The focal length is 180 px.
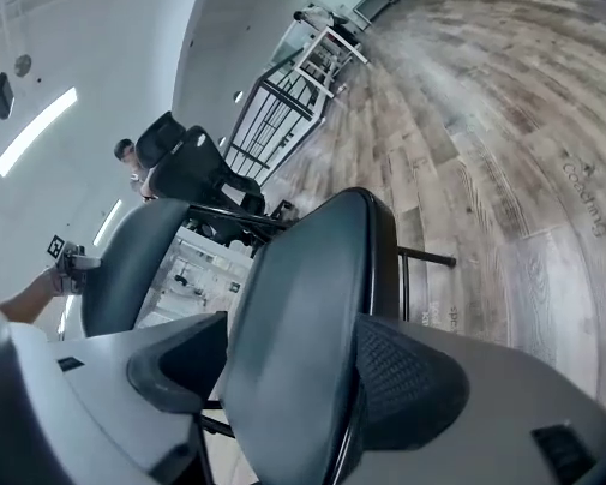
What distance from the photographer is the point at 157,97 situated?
6.319 ft

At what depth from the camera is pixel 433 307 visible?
0.429 metres

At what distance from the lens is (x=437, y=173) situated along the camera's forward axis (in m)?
0.559

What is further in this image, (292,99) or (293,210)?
(292,99)

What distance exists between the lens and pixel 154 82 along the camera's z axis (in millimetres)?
1664

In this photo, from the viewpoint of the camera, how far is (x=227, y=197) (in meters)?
1.058

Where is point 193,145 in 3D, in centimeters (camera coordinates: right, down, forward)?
(-63.3, -55.9, 85.5)

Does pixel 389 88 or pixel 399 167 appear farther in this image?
pixel 389 88

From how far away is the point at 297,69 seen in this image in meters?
1.943

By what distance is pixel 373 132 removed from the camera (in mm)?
1006

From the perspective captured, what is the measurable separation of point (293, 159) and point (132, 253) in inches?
96.68

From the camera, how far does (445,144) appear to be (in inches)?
21.86

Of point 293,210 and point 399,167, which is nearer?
point 399,167

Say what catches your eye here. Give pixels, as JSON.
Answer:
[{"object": "seat", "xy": [307, 303]}]

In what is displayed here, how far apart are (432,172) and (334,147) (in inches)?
41.02

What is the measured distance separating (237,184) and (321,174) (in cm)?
66.9

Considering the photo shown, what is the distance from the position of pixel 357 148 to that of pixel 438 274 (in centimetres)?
97.1

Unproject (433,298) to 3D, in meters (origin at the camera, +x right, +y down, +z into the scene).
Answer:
(0.360, 0.158, 0.440)
